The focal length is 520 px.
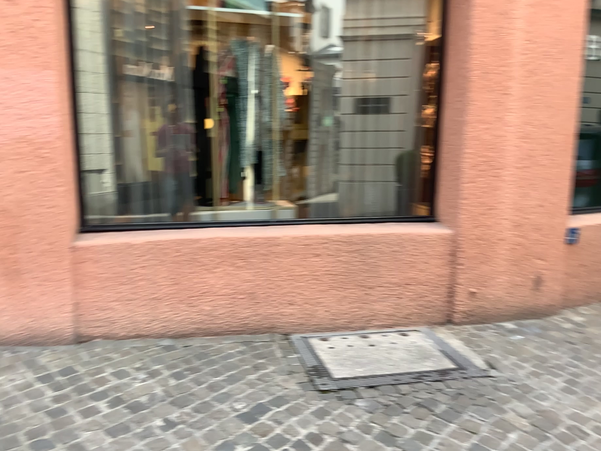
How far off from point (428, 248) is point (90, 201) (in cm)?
223

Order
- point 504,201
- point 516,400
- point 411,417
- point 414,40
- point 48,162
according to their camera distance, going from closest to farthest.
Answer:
point 411,417 < point 516,400 < point 48,162 < point 504,201 < point 414,40

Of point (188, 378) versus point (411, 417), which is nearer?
point (411, 417)

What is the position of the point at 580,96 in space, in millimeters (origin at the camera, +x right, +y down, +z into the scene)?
(1877, -865, 3493)

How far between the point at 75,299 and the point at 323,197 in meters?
1.73

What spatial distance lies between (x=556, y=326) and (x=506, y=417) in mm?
1373

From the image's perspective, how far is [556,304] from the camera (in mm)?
3816

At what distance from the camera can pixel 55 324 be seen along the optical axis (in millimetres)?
2930

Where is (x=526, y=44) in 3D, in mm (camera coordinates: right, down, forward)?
(1437, -1148, 3310)

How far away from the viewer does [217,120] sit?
144 inches

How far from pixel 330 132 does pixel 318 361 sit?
1.59 meters

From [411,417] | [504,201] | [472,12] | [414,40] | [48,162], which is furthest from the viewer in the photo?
[414,40]

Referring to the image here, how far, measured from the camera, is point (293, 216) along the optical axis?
3779 mm

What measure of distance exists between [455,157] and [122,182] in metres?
2.17

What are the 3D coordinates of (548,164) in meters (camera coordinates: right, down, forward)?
(1.66, -0.41, 3.50)

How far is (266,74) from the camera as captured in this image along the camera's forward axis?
3697 millimetres

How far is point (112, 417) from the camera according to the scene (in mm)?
2269

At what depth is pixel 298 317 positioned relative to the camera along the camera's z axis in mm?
3297

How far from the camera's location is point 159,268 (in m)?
3.06

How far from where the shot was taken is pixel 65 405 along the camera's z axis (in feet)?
7.65

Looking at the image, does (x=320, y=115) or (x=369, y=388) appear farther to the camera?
(x=320, y=115)

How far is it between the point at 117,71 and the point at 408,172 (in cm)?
210
